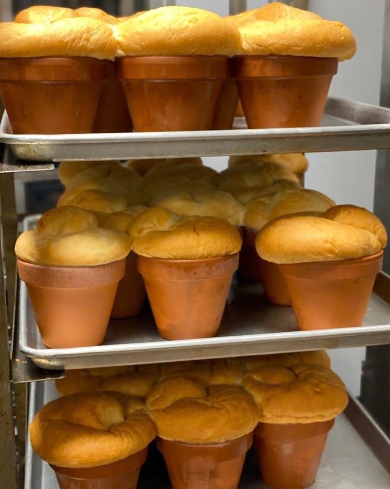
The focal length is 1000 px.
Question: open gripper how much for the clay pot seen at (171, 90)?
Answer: roughly 10.1 centimeters

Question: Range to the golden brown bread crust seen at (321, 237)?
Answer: Estimated at 107.5 centimeters.

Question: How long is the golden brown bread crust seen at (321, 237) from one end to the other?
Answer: I'd guess 14.1 centimeters.

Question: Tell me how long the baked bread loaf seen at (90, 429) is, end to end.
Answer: Roughly 14.0 centimeters.

